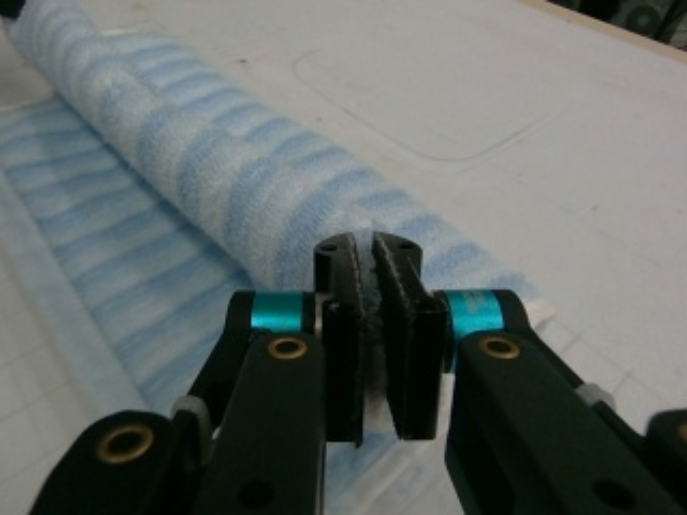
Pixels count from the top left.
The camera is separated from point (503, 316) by 8.2 centimetres.
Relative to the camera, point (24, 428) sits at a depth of 13.9 centimetres.
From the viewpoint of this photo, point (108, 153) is 22.9 centimetres away.
